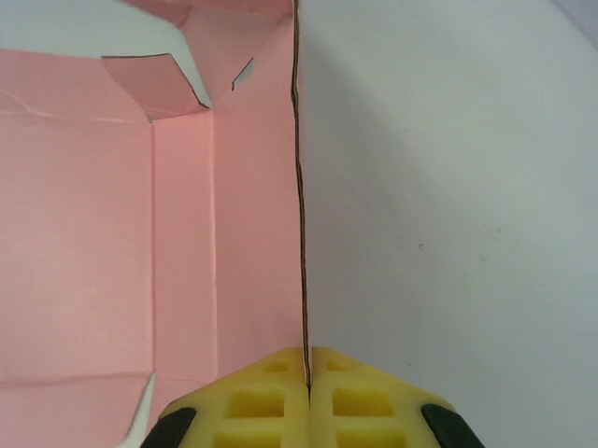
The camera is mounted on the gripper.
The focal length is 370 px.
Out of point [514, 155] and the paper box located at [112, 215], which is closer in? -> the paper box located at [112, 215]
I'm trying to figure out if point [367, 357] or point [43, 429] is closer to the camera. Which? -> point [43, 429]
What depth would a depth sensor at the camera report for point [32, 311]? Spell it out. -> eighteen centimetres
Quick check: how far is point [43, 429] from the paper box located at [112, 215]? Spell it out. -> ten centimetres
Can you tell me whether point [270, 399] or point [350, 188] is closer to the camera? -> point [270, 399]
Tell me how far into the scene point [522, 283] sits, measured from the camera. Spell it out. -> twenty-eight centimetres
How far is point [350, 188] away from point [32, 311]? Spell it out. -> twenty centimetres
